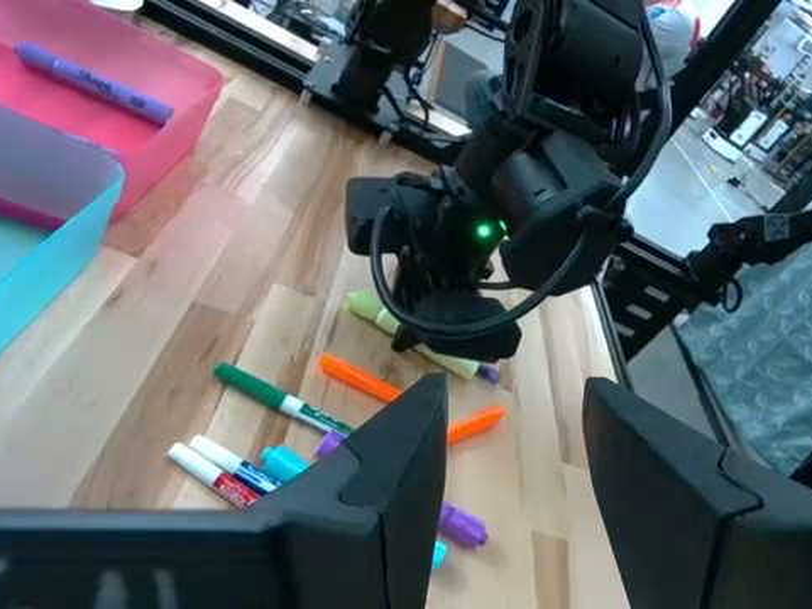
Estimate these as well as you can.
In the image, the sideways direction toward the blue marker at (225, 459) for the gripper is left.
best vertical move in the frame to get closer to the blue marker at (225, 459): down
